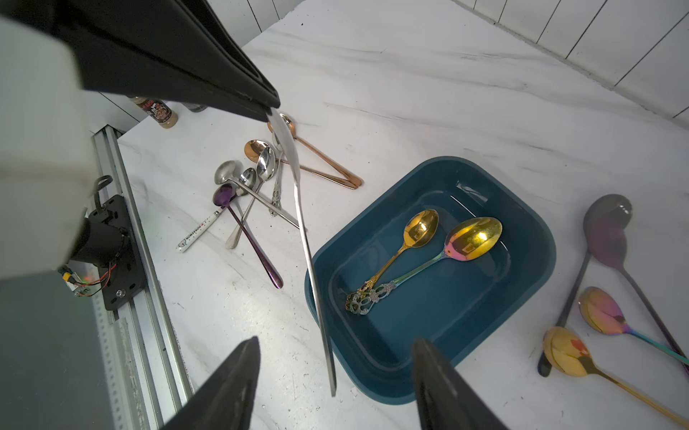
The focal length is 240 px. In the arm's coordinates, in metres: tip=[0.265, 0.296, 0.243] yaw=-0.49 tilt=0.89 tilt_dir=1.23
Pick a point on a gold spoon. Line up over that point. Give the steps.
Gold spoon: pixel (355, 180)
Spot straight below the gripper: (367, 336)
Offset right in the picture ≈ -0.010 m
Offset up in the picture ≈ 0.206 m
Picture right, in the arm's axes = (cos(yaw), sin(yaw)) = (cos(-0.49), sin(-0.49)) = (0.882, -0.471)
Picture up, in the arm's axes = (-sin(yaw), cos(yaw)) = (0.471, 0.882)
Move = offset right × picture right + offset up × picture up = -0.010 × (0.882, -0.471) + 0.206 × (0.471, 0.882) = (0.088, 0.186) m
Target = tip + move = (0.265, 0.296) + (0.088, 0.186) = (0.353, 0.482) m
Distance to move = √(0.088² + 0.186²) = 0.206 m
Lined up before the move (within 0.02 m)? 0.206 ≥ 0.02, so no
